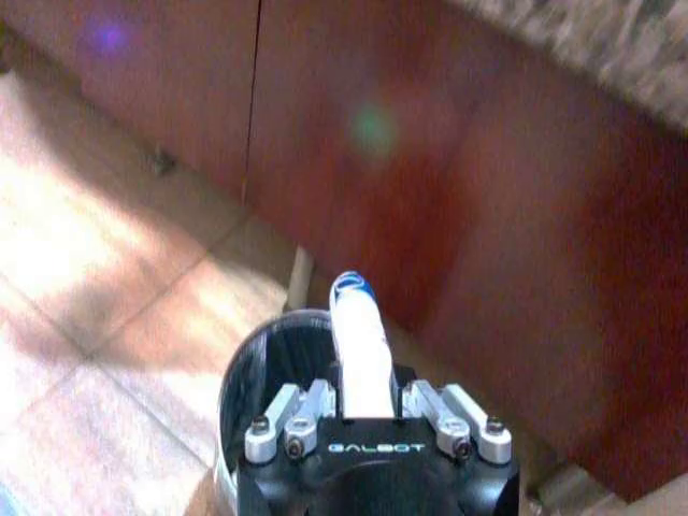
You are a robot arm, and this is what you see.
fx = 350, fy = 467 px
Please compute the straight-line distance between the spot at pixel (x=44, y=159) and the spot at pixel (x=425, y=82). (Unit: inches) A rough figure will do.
37 in

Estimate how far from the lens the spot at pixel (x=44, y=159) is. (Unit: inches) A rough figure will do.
34 in

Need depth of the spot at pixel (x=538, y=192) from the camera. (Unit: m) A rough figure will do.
0.44 m

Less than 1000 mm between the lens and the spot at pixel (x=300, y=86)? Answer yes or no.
yes

